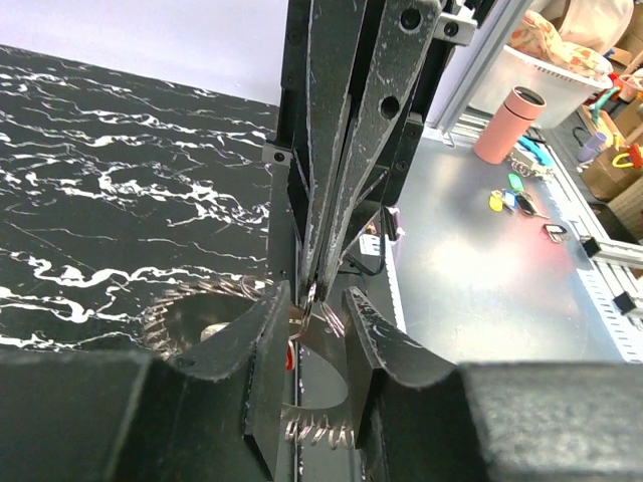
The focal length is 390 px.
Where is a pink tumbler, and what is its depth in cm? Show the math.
Position in the image: (523, 104)
Endpoints: (494, 114), (521, 135)
Size in pixels = √((521 − 494)² + (135 − 114)²) = 34 px
Actual size ≈ 6.3 cm
Distance = focal length × actual size ÷ size in pixels = 390 × 6.3 ÷ 34 = 72.3 cm
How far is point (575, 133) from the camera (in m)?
3.15
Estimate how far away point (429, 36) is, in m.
0.15
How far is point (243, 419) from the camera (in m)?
0.08
